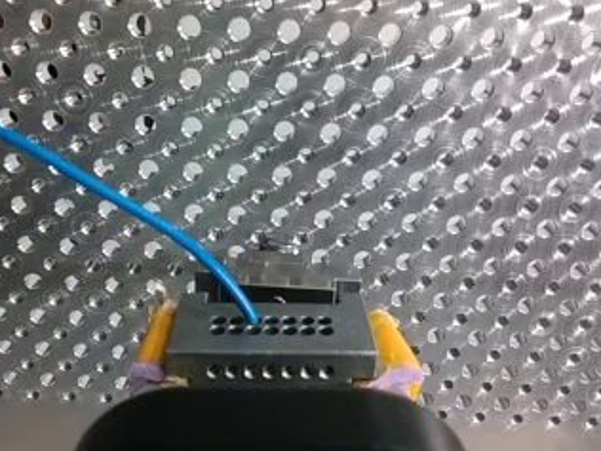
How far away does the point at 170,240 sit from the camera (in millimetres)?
267

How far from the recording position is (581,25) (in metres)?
0.23

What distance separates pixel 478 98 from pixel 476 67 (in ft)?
0.04

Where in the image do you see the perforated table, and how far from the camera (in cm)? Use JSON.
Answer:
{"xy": [476, 139], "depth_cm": 25.3}

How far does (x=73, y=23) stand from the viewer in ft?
0.75

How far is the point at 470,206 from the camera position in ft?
0.86

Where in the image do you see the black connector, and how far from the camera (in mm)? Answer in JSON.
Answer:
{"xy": [269, 326], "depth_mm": 118}

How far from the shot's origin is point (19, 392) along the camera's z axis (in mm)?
301

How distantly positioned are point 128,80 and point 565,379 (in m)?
0.26

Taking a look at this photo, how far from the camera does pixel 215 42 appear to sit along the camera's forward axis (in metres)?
0.23

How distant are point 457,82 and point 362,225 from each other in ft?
0.24

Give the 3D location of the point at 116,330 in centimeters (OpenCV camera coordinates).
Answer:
(-9.4, 5.3, 28.6)

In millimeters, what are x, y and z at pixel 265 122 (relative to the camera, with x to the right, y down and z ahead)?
(-15, -44, 246)

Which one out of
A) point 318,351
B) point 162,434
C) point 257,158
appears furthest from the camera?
point 257,158

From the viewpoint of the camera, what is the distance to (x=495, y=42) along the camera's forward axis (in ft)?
0.78

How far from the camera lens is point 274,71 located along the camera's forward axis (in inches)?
9.38

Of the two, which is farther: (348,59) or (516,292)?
(516,292)

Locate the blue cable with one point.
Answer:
[50,162]

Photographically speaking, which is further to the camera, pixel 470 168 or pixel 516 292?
pixel 516 292
